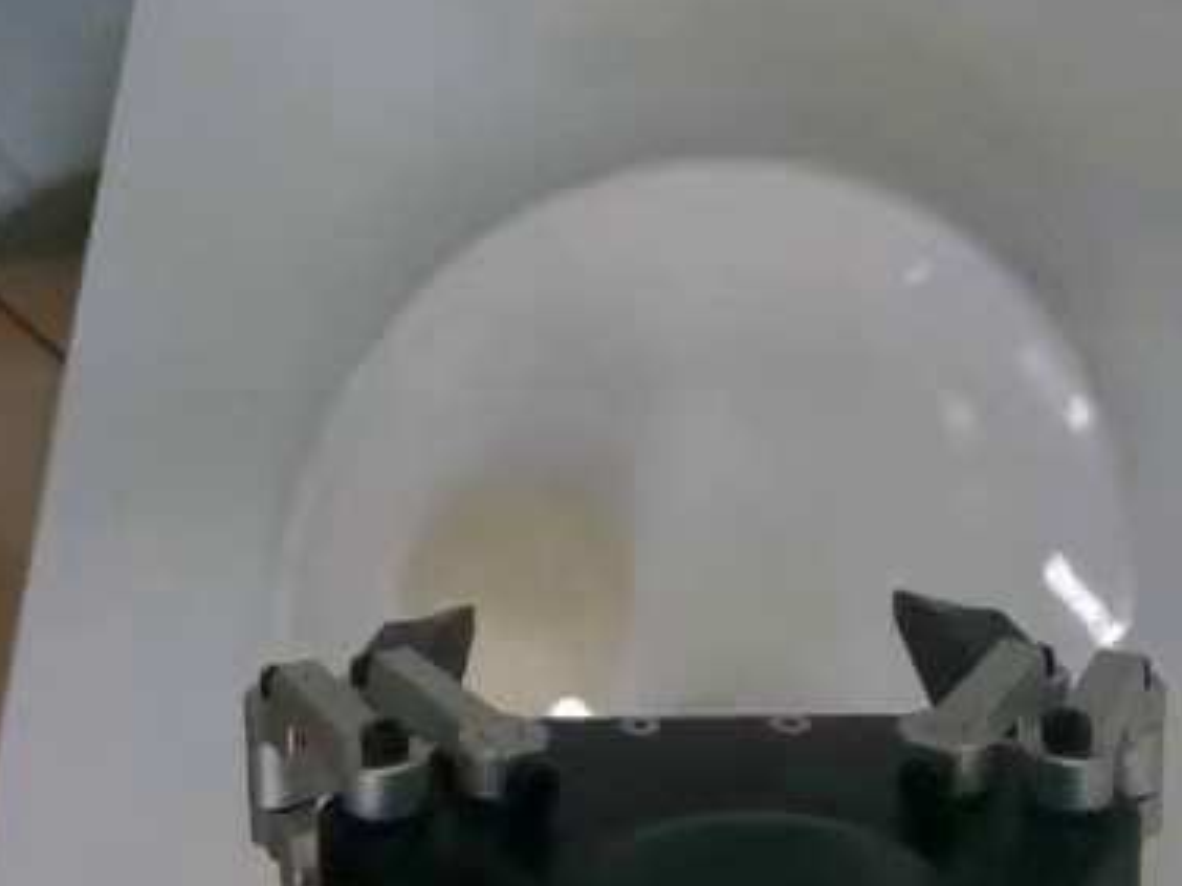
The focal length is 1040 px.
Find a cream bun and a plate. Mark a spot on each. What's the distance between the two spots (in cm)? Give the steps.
Cream bun: pixel (520, 573), depth ≈ 37.1 cm
Plate: pixel (891, 350), depth ≈ 39.0 cm
Gap in the image plane ≈ 15.9 cm
Depth gap = 39.0 - 37.1 = 1.9 cm
Distance = √(gap in the image plane² + depth gap²) = √(15.9² + 1.9²) = 16.0 cm
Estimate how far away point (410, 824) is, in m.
0.145
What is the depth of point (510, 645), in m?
0.371
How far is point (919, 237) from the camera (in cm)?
37.7
